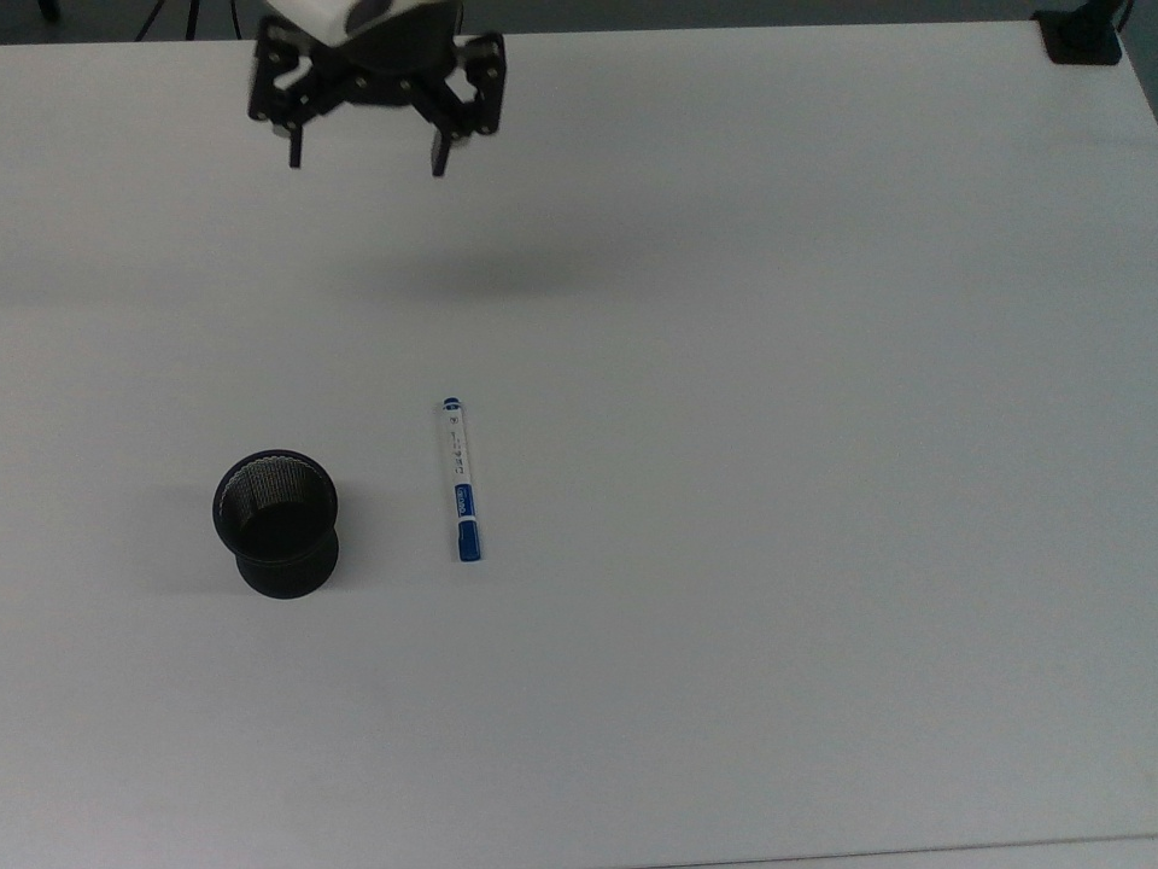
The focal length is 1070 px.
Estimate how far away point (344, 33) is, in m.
0.51
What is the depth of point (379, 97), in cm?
63.2
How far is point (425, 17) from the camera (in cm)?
55.0
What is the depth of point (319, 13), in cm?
49.0
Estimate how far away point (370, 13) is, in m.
0.51
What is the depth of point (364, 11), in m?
0.50
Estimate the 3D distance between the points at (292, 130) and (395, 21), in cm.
12.7
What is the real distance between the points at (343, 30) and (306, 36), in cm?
11.3
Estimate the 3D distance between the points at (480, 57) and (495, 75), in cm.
1.3
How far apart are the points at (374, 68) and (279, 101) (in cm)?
9.0
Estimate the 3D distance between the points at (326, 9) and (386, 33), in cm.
7.3
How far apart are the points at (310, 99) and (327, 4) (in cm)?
14.5
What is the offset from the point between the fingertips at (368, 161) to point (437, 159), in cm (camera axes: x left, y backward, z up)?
-4.5, 0.7, -0.1
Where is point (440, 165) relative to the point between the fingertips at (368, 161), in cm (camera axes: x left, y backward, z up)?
-4.7, 0.9, -0.5
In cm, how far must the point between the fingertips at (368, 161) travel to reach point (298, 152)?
5.0
